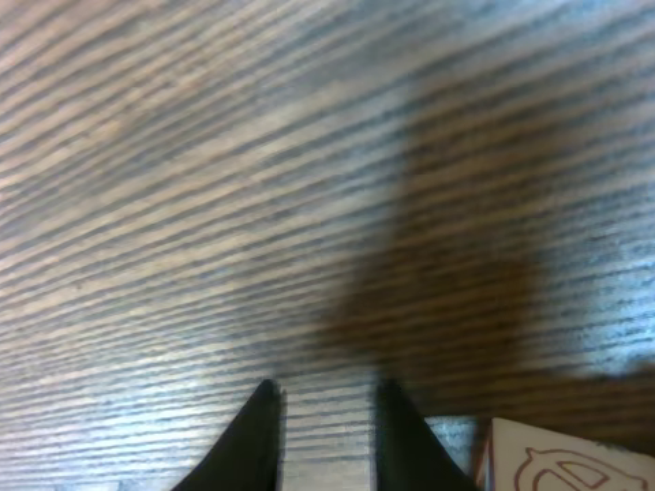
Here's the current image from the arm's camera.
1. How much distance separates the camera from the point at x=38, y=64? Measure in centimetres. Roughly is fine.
10 centimetres from the camera.
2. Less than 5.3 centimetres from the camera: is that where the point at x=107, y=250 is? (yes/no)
no
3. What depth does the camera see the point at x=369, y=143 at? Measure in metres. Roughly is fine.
0.08 metres.
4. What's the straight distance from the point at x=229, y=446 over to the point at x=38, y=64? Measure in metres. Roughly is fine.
~0.09 metres
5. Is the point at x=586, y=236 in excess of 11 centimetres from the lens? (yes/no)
no
